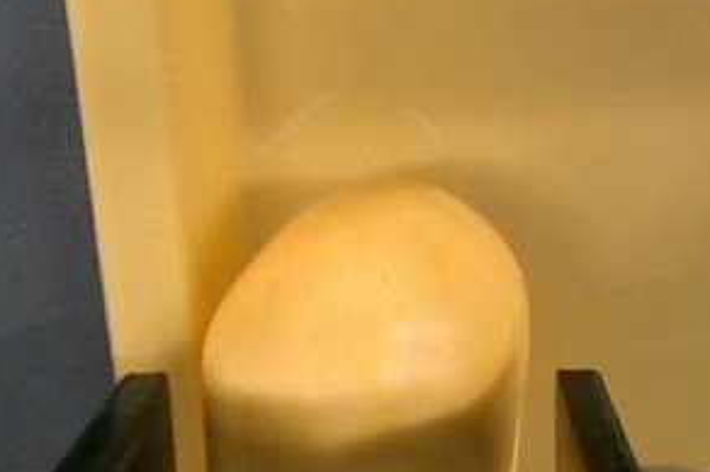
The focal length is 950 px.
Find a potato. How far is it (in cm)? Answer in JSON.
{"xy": [365, 444], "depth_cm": 14.6}
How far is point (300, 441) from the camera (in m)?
0.147
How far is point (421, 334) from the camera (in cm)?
14.9
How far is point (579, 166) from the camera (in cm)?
20.0
